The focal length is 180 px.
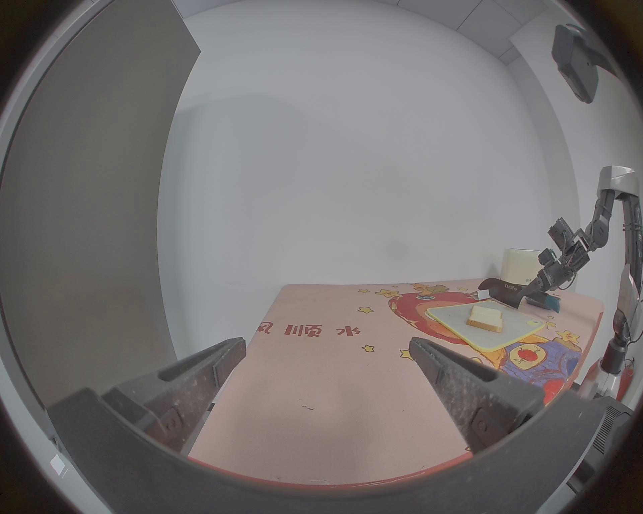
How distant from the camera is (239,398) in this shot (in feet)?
0.476

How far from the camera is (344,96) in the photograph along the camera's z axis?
0.575m

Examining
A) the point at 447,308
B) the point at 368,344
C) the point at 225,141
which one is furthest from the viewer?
the point at 225,141

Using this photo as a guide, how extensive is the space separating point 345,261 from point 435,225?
41.6cm

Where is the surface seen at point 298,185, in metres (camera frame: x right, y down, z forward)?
(-0.085, -0.252, 0.600)

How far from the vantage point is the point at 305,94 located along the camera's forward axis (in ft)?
1.846

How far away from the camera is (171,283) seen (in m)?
0.589

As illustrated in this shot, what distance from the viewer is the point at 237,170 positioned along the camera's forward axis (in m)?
0.574

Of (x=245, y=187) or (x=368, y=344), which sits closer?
(x=368, y=344)

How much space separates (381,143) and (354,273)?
0.529 meters

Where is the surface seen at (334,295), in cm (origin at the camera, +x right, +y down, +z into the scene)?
(3.4, 11.8, 51.0)

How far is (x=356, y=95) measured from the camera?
22.75 inches

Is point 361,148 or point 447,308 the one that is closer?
point 447,308

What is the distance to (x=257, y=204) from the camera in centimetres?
59.4

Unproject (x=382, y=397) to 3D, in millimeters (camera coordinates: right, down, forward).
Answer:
(66, 155, 154)

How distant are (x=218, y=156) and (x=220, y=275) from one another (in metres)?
0.459

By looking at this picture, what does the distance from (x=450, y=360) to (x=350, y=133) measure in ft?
2.461

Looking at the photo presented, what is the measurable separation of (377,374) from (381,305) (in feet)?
0.844

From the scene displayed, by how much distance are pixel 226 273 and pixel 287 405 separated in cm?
57.0

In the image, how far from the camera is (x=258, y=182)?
23.09 inches

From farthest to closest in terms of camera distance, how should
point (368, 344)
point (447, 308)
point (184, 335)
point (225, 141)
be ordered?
point (184, 335)
point (225, 141)
point (447, 308)
point (368, 344)

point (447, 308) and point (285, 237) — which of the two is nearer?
point (447, 308)

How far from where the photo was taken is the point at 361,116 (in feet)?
1.933
